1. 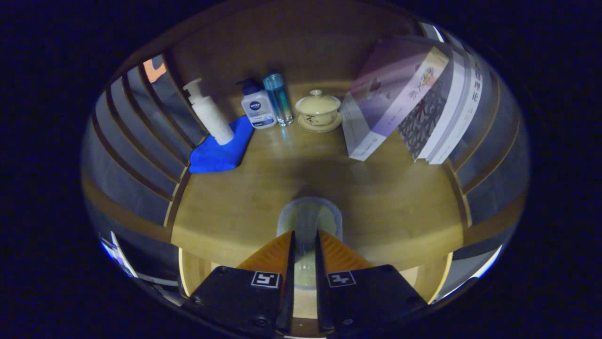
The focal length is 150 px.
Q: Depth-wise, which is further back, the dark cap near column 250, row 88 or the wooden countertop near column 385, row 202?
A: the dark cap
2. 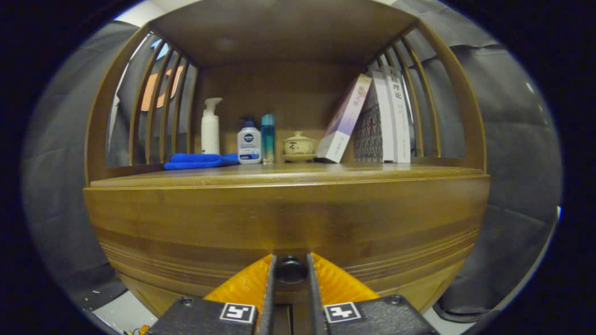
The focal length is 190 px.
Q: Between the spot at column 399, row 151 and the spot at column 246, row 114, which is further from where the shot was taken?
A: the spot at column 246, row 114
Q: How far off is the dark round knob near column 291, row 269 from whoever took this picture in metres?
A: 0.117 m
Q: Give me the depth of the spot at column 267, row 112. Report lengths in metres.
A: 0.500 m
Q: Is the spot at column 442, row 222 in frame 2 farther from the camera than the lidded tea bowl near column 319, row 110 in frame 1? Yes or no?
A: no
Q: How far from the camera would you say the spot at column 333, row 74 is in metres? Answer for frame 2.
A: 0.510 m
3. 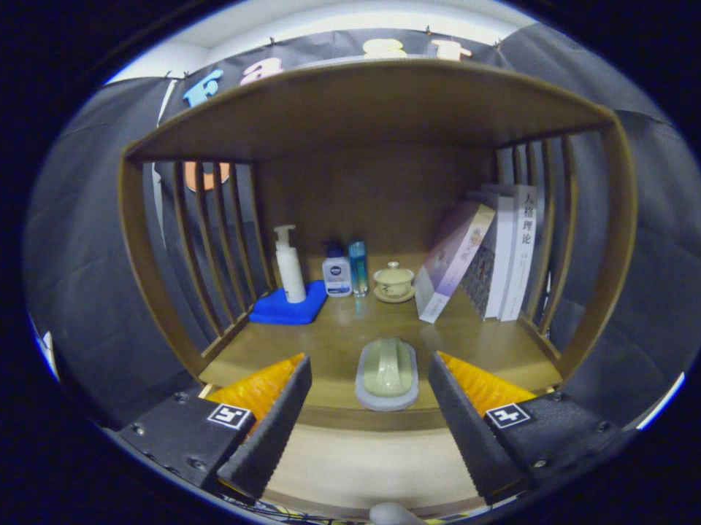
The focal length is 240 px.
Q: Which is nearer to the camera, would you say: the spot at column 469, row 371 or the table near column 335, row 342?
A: the spot at column 469, row 371
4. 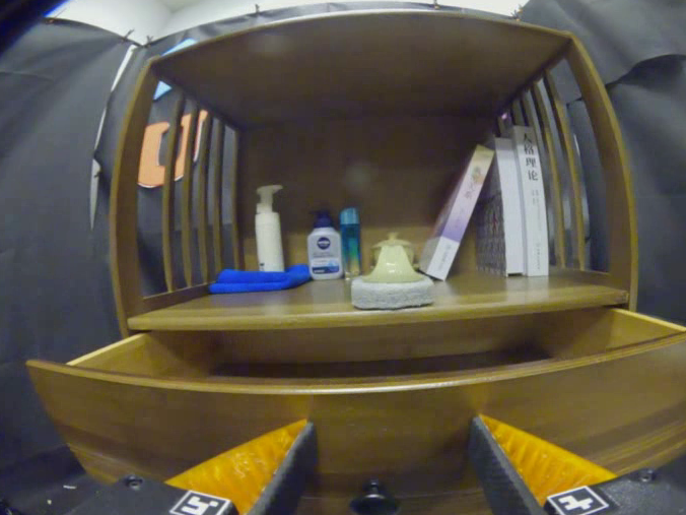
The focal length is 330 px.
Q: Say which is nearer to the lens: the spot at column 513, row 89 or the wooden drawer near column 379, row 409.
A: the wooden drawer near column 379, row 409
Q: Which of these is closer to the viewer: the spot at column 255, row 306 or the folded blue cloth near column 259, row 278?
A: the spot at column 255, row 306
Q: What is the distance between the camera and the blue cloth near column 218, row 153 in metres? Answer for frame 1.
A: 0.276 m
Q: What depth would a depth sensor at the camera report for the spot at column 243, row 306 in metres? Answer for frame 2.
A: 0.057 m
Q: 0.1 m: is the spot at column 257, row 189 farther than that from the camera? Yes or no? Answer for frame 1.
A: yes
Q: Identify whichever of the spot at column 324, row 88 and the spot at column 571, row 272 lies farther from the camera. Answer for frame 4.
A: the spot at column 324, row 88
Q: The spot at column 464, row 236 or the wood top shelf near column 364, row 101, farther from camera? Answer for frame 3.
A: the spot at column 464, row 236
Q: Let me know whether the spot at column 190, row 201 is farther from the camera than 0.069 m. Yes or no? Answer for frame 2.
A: yes
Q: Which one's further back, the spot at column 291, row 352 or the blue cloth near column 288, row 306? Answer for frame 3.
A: the blue cloth near column 288, row 306
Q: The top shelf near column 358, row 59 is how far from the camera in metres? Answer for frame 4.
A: 0.408 m
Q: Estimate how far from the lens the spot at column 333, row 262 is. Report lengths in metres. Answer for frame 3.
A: 0.511 m
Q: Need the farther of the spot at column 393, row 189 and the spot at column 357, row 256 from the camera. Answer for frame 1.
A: the spot at column 393, row 189
